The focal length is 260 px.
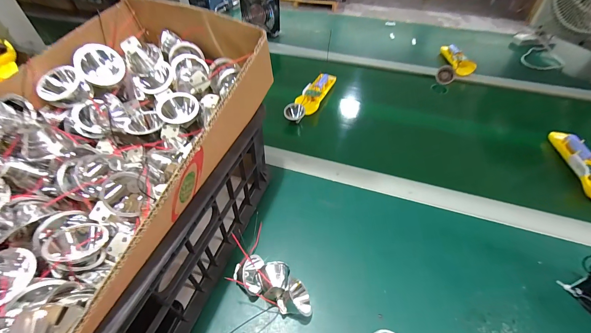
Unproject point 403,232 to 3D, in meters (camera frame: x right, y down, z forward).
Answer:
(0.152, 0.093, 0.368)

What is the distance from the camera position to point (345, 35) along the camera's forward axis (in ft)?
3.389

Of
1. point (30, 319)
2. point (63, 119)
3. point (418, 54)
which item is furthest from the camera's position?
point (418, 54)

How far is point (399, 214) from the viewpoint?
389 mm

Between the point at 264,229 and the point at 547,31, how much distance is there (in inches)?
40.85

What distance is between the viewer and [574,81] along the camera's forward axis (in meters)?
0.709

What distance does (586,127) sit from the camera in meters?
0.691

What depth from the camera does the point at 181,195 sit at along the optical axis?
22.4 cm

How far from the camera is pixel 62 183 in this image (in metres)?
0.256

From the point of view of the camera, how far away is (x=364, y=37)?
1029mm

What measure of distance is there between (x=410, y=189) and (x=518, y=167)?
0.711m

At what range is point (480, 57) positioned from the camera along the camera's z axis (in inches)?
36.60

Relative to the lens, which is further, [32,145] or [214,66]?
[214,66]

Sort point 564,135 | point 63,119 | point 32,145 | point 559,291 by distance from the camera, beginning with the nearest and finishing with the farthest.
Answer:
point 32,145 < point 63,119 < point 559,291 < point 564,135

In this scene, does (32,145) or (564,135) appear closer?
(32,145)

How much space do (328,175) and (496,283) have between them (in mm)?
263

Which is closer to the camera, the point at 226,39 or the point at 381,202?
the point at 226,39

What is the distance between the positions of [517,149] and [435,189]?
670 mm

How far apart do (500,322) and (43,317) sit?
0.431m

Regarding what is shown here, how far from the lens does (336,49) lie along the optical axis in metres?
1.064

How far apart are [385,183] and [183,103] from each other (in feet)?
1.070

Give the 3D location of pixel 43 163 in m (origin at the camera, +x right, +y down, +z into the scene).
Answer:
(-0.246, -0.003, 0.254)

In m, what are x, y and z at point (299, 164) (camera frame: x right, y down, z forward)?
(0.008, -0.004, 0.466)
